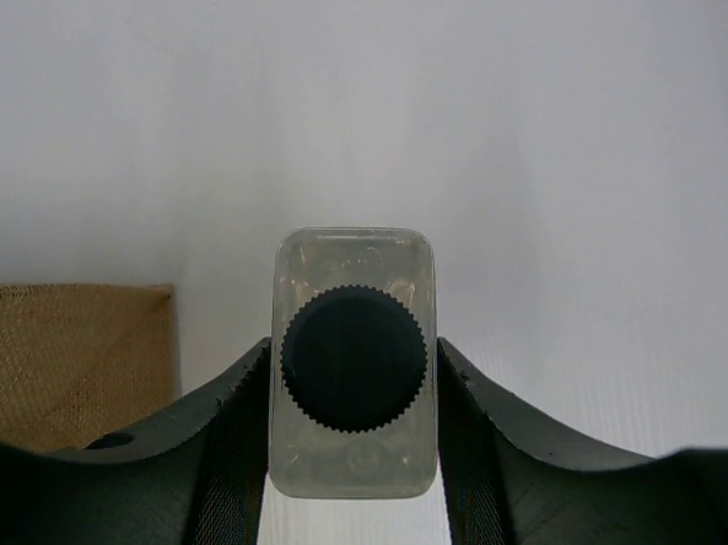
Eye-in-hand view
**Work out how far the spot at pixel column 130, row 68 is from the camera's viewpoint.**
12.7 inches

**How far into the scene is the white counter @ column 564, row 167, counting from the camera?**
12.3 inches

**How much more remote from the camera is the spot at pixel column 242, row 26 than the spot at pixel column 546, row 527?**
10.5 inches

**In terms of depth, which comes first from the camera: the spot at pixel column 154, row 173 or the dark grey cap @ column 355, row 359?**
The dark grey cap @ column 355, row 359

